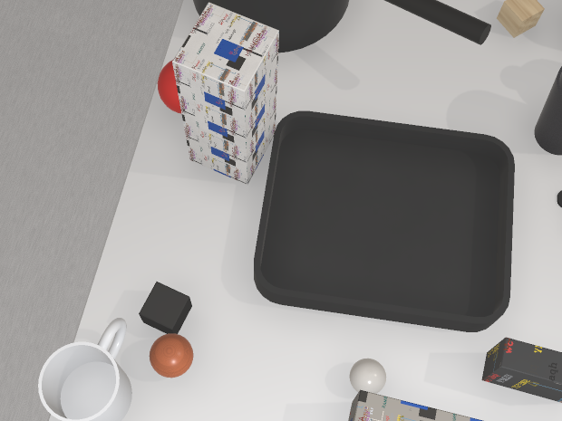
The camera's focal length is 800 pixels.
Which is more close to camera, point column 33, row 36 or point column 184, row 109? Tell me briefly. Point column 184, row 109 is nearer.
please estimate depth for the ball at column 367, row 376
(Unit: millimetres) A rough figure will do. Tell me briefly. Its depth is about 763 millimetres.
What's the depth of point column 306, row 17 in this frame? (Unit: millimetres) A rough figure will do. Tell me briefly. Around 886 millimetres.
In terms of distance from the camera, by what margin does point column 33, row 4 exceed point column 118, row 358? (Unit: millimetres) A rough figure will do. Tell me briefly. Point column 33, row 4 is farther by 940 millimetres.
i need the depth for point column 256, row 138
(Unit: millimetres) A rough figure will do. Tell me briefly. 817 millimetres or so.
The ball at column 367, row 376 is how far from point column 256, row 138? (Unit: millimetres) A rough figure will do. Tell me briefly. Approximately 261 millimetres.
